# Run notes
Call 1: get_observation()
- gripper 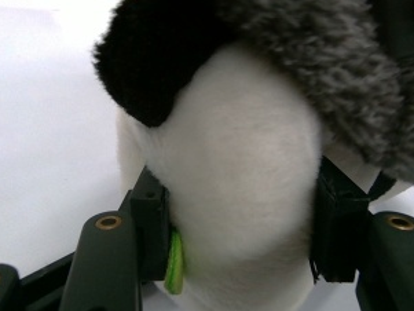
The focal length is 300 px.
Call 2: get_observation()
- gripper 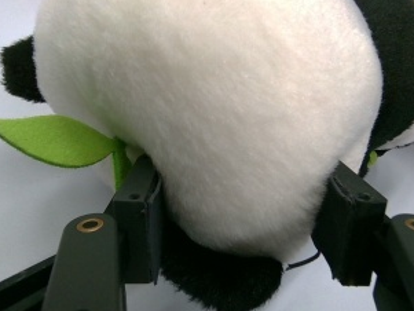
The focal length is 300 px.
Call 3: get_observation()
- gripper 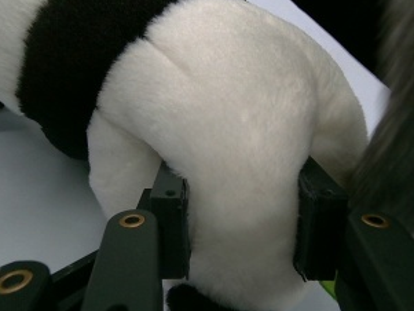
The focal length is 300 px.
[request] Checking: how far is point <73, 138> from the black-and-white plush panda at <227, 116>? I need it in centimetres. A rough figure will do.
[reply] Around 7cm, point to point.
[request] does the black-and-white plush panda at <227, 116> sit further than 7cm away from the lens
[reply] yep
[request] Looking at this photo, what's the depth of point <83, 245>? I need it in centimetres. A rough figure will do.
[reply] Close to 16cm.
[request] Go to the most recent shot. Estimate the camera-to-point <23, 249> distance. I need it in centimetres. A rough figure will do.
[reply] 14cm, roughly.
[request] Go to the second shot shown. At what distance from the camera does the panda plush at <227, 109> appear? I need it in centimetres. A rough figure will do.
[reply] 7cm from the camera.
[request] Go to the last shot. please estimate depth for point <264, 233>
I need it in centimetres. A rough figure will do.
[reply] Estimated at 11cm.
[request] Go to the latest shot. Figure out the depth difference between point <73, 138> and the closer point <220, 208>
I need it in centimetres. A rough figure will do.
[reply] By about 3cm.
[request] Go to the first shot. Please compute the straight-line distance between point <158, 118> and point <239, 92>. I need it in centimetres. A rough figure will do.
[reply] Close to 2cm.
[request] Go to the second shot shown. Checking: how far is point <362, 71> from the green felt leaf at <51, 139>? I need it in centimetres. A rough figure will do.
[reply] Around 10cm, point to point.
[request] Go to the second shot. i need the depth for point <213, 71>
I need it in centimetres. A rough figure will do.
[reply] It's about 7cm away.
